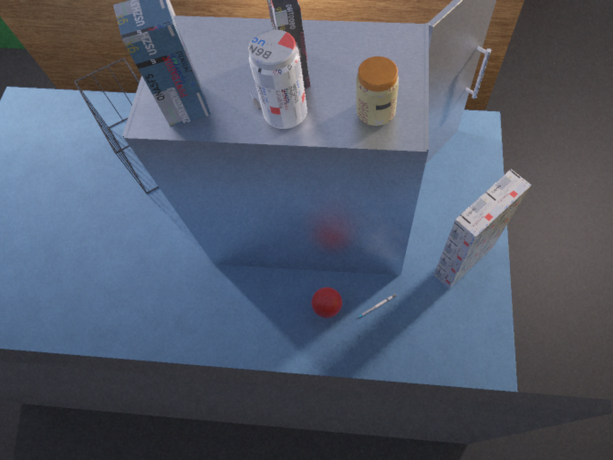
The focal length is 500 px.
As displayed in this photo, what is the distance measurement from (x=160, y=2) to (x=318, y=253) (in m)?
0.685

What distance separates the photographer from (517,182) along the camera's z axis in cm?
103.7

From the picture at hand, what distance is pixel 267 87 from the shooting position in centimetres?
75.0

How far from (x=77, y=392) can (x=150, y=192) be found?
22.51 inches

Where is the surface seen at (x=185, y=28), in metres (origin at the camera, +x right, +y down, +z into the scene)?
(-0.229, -0.384, 0.967)

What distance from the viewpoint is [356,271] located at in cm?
132.5

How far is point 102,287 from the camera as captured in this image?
1.385 meters

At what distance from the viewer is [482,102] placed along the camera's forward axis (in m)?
1.756

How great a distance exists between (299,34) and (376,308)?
749 millimetres

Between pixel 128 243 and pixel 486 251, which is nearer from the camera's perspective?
pixel 486 251

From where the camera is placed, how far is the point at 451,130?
1.437 m

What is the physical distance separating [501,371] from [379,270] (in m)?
0.388

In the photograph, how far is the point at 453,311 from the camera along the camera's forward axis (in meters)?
1.261

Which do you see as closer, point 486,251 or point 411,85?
point 411,85

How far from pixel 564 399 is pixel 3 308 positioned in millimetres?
1367

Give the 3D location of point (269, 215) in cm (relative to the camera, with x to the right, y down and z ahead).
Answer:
(-7.8, -3.0, 107.5)

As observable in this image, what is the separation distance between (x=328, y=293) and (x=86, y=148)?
91.7 cm

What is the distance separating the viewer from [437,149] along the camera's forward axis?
4.765 feet

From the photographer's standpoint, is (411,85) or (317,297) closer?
(411,85)

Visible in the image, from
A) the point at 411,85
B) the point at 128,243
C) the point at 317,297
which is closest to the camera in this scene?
the point at 411,85

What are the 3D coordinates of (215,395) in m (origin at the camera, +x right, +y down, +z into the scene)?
(-0.185, 0.339, 1.033)

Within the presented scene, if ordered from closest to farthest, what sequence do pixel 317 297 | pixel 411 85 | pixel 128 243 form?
pixel 411 85 → pixel 317 297 → pixel 128 243

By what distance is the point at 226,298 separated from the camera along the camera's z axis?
52.65 inches
